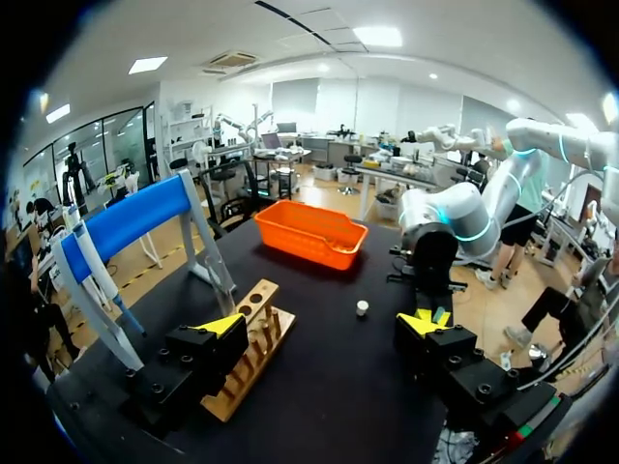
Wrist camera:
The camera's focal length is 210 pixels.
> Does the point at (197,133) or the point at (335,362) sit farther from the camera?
The point at (197,133) is further.
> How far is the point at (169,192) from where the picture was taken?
0.28 metres.
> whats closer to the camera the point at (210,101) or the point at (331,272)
The point at (331,272) sits closer.
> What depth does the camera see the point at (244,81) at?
Somewhere near 4.03 metres.
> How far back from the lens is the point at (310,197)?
Around 2.98 metres.
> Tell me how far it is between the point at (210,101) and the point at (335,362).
About 5.55 metres, straight-line.
